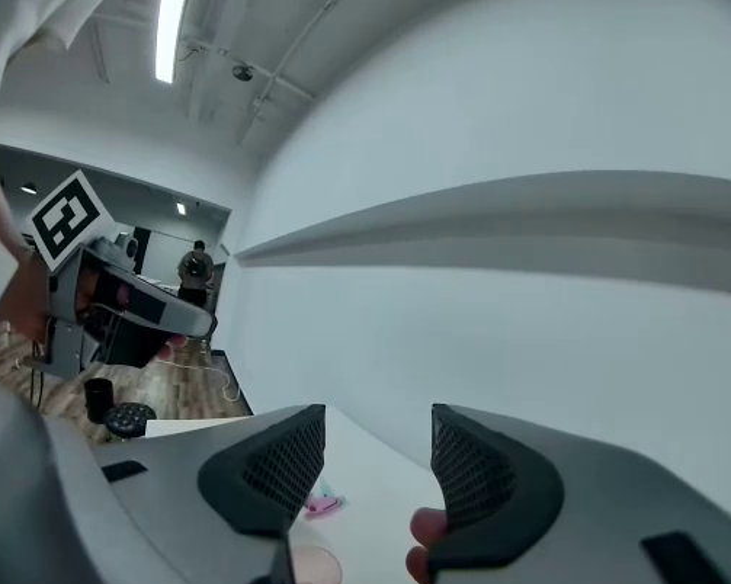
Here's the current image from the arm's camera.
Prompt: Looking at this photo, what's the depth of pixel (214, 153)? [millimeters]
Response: around 2567 millimeters

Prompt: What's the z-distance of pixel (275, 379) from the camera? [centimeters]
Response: around 136.5 centimeters

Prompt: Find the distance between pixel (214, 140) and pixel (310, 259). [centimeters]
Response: around 302.2 centimeters

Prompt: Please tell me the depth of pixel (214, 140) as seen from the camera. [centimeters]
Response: around 253.3 centimeters

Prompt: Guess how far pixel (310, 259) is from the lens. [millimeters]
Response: around 1304 millimeters

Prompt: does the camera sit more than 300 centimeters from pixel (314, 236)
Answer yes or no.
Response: no

